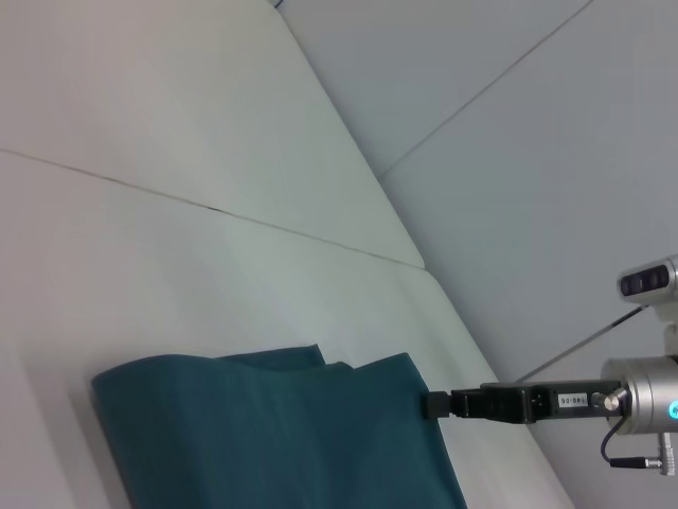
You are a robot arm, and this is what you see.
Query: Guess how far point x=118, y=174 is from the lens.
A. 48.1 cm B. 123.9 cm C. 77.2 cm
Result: A
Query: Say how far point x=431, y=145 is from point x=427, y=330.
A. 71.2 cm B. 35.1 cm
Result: B
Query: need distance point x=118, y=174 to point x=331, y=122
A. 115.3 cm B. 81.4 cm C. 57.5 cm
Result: C
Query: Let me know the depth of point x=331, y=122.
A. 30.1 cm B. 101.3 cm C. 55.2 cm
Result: B
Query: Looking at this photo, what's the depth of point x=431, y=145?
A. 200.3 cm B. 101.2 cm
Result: B
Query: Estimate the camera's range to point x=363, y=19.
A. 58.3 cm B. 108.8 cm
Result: B
